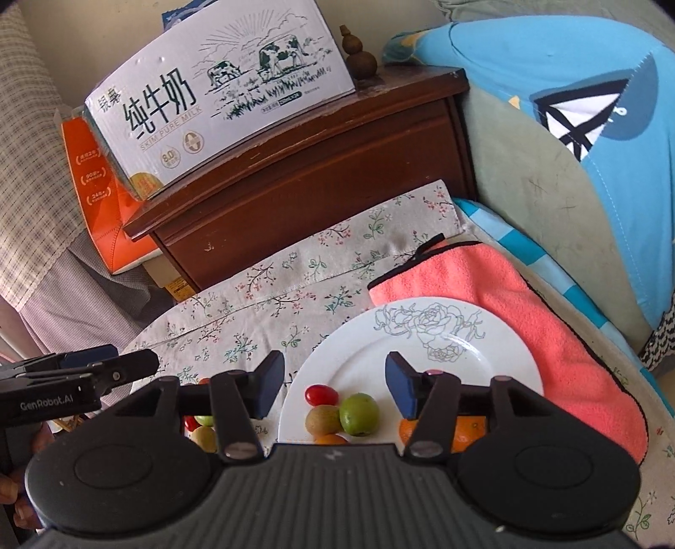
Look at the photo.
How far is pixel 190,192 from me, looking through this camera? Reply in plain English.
The camera sees pixel 190,192 at a depth of 35.2 cm.
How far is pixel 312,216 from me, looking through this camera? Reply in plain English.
In camera coordinates, pixel 312,216 has a depth of 41.2 cm.
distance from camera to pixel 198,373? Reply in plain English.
The depth of pixel 198,373 is 35.4 cm.
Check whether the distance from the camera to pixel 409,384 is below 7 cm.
no
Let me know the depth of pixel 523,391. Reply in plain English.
The distance from the camera to pixel 523,391 is 7.3 cm.
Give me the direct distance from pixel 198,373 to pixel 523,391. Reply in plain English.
The distance from pixel 198,373 to pixel 523,391 is 36.5 cm.
